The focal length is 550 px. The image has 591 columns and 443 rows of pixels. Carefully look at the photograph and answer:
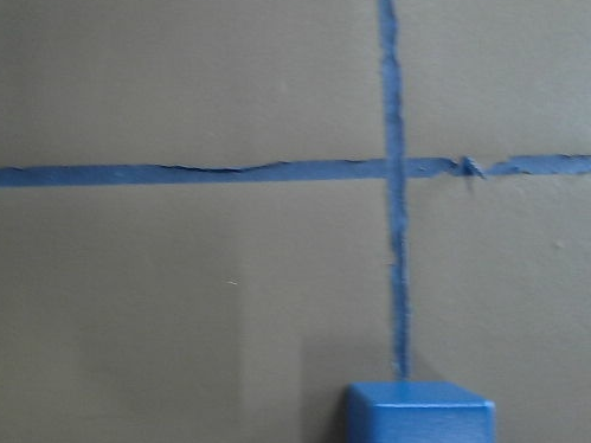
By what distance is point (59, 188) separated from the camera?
0.262 metres

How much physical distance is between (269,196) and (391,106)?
7.7cm

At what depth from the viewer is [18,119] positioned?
264mm

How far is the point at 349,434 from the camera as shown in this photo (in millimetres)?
249

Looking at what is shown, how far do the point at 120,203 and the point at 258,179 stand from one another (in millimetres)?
68

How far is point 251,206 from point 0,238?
0.121 meters

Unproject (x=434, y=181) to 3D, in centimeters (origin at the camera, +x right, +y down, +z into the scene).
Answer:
(6.9, -2.0, 28.0)

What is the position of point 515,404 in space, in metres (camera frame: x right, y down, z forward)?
(0.107, 0.089, 0.271)

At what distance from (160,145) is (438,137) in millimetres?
139

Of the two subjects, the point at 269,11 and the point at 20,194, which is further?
the point at 269,11

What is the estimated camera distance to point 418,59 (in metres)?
0.287

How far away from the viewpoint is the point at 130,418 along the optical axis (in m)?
0.252

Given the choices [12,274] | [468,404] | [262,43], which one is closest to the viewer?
[468,404]

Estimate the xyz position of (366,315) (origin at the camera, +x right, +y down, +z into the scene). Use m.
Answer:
(0.035, 0.046, 0.269)

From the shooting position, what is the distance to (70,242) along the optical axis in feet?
0.851

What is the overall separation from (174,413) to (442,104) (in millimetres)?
201

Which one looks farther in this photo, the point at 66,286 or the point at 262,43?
the point at 262,43

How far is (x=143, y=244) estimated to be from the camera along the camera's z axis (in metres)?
0.263

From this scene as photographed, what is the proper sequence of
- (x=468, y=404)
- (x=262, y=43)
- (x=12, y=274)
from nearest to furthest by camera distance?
(x=468, y=404)
(x=12, y=274)
(x=262, y=43)

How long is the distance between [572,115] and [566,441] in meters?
0.163

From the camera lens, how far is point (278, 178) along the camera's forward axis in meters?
0.273

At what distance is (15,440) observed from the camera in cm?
24.6
